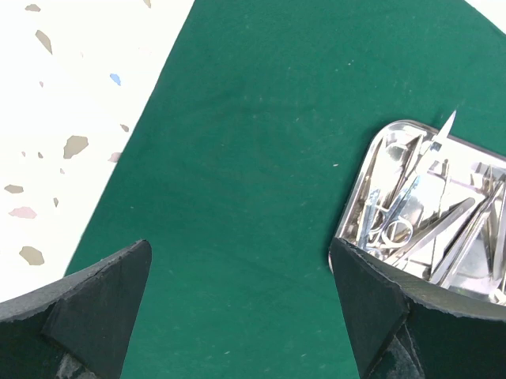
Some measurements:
> The small rectangular shiny steel tray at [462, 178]: left or right of the hand?
Going by the photo, right.
> Give me the depth of the small rectangular shiny steel tray.
The camera is 305 mm from the small rectangular shiny steel tray.
